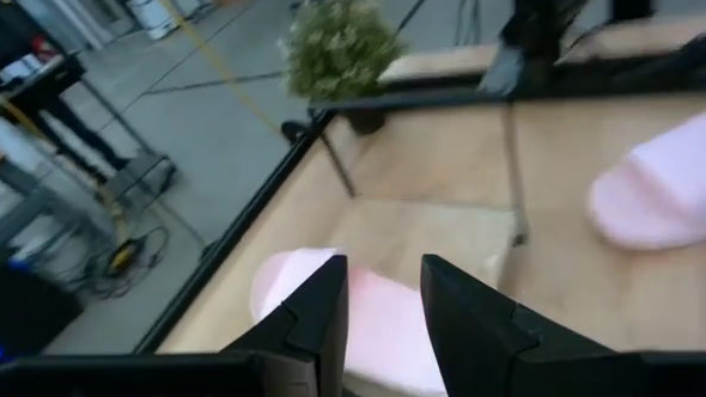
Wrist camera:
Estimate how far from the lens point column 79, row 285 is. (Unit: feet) 7.7
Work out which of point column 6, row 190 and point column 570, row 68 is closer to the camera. point column 570, row 68
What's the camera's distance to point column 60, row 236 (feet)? 8.0
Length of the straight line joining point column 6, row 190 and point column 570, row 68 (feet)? 9.7
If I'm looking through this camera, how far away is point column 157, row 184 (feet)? 9.4
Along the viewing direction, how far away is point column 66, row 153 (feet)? 8.5
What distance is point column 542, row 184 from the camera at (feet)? 1.5
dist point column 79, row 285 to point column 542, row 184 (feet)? 9.1
